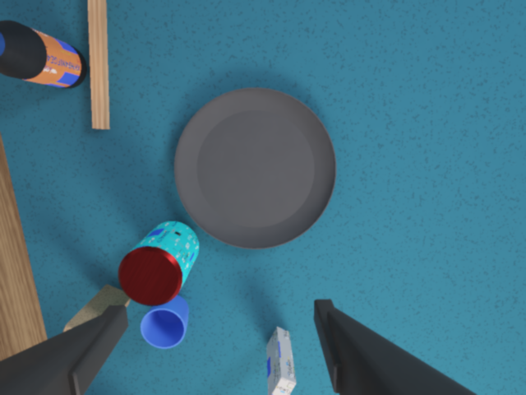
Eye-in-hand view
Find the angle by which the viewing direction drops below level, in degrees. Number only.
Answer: 78
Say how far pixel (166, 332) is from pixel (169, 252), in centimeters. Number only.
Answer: 18.1
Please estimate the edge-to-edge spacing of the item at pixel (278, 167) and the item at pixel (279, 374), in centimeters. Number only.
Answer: 13.5
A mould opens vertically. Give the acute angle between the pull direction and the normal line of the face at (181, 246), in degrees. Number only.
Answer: 90
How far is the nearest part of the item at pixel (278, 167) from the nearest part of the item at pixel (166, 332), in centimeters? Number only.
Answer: 11.0
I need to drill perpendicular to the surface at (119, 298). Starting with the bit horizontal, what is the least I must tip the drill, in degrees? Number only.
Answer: 0
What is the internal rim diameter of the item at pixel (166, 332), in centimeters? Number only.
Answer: 5.8
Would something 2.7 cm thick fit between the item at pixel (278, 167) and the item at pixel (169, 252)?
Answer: No
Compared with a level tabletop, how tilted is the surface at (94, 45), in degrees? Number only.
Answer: 0
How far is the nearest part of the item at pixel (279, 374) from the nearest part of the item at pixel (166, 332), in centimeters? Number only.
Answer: 12.6
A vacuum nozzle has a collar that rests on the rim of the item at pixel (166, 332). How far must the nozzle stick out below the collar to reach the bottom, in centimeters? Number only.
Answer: 4.8
